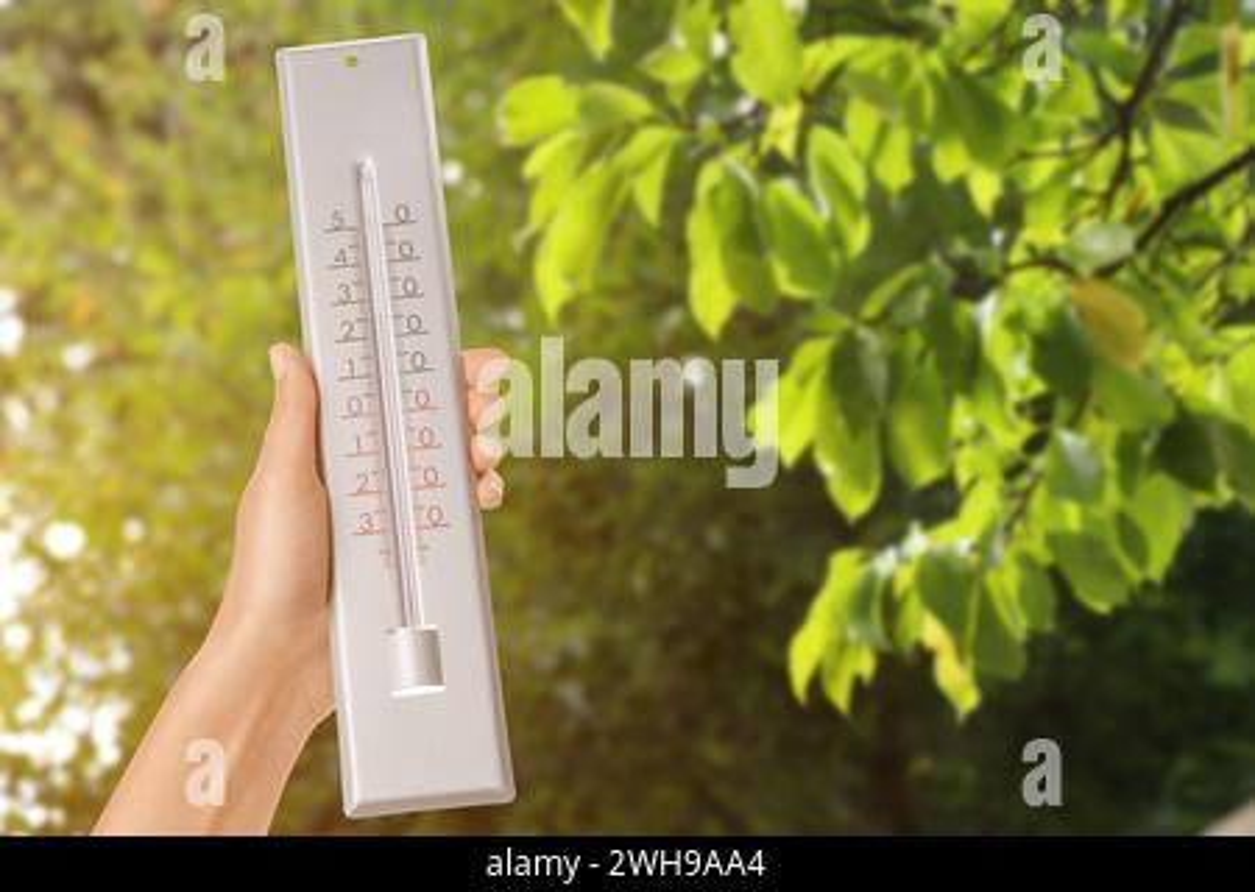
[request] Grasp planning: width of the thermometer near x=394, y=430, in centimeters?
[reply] 6.2 centimeters.
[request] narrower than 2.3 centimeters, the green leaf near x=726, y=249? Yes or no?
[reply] No.
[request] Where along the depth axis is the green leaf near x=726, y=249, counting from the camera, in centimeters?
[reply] 183.4 centimeters.
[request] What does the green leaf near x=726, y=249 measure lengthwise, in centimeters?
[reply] 10.3 centimeters.
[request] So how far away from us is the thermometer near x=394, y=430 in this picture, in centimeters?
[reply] 134.0 centimeters.
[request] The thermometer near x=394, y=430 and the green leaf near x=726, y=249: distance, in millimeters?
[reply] 529 millimeters.
